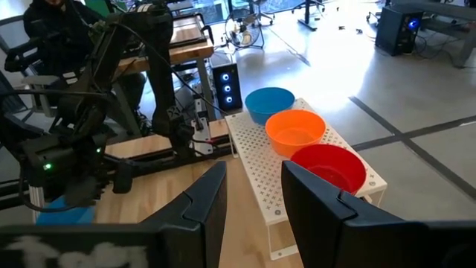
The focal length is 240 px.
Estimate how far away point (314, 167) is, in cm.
44.5
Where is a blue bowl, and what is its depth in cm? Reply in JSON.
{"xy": [268, 100], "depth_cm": 61.6}
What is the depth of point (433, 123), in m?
1.94
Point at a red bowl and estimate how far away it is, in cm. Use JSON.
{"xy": [328, 160], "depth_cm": 43.5}
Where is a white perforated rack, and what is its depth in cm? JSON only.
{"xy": [262, 160], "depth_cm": 48.7}
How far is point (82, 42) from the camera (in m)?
1.47
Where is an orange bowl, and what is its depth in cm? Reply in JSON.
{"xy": [294, 126], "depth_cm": 52.2}
